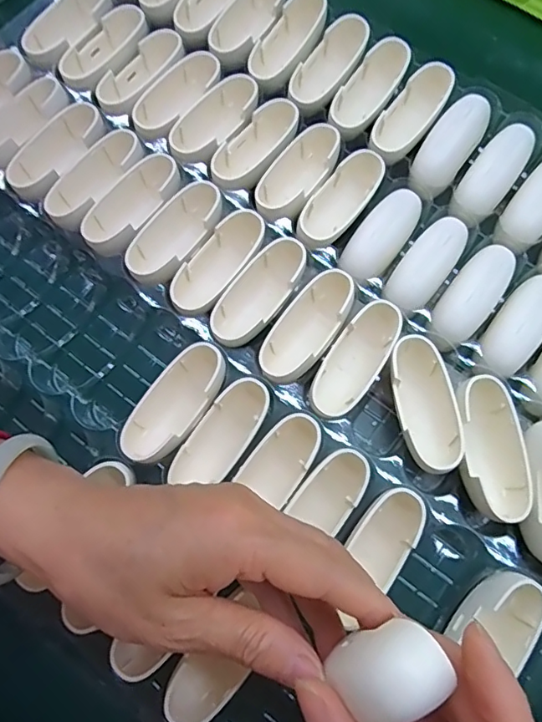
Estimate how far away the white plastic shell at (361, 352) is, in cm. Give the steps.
Edge pixels: (392, 304), (318, 415)
True size ≈ 7.1 cm
Size in pixels = √((392 - 318)² + (415 - 304)²) = 133 px
Focal length ≈ 510 px
Distance from the camera = focal length × true size / size in pixels = 510 × 7.1 / 133 = 27.2 cm
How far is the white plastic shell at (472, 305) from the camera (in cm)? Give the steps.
Edge pixels: (507, 248), (437, 345)
True size ≈ 6.6 cm
Size in pixels = √((507 - 437)² + (345 - 248)²) = 120 px
Distance from the camera = focal length × true size / size in pixels = 510 × 6.6 / 120 = 28.1 cm
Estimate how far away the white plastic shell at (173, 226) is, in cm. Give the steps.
Edge pixels: (216, 187), (134, 278)
True size ≈ 7.2 cm
Size in pixels = √((216 - 134)² + (278 - 187)²) = 122 px
Distance from the camera = focal length × true size / size in pixels = 510 × 7.2 / 122 = 30.1 cm
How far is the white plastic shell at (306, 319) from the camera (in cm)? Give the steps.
Edge pixels: (348, 275), (267, 378)
True size ≈ 7.2 cm
Size in pixels = √((348 - 267)² + (378 - 275)²) = 131 px
Distance from the camera = focal length × true size / size in pixels = 510 × 7.2 / 131 = 28.0 cm
